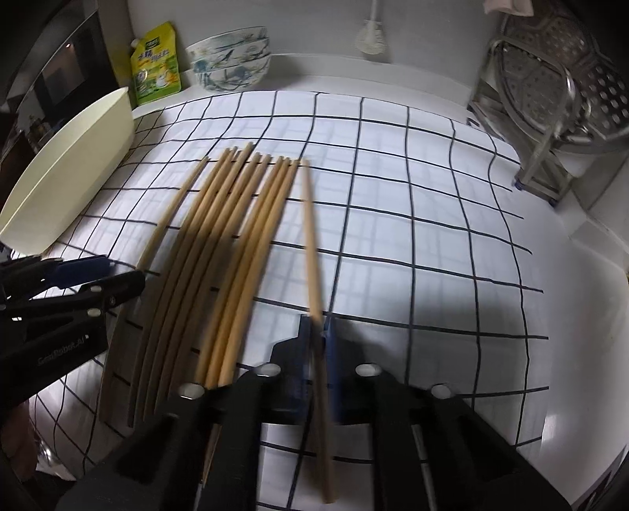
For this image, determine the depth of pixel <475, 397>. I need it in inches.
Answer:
~4.1in
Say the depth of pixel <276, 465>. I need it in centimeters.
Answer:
~9.2cm
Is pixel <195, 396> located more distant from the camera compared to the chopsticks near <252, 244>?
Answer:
No
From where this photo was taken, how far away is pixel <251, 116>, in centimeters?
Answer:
~22.5cm
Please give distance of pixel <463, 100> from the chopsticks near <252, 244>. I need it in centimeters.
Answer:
~43.1cm
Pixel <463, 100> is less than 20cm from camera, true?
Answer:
No
